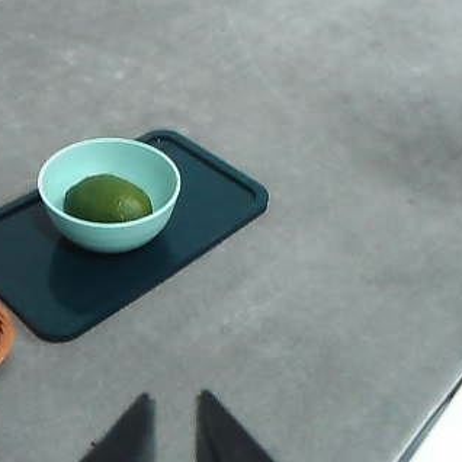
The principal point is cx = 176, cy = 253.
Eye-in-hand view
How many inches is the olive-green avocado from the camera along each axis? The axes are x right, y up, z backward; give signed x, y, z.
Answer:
(-2.3, 1.8, -22.1)
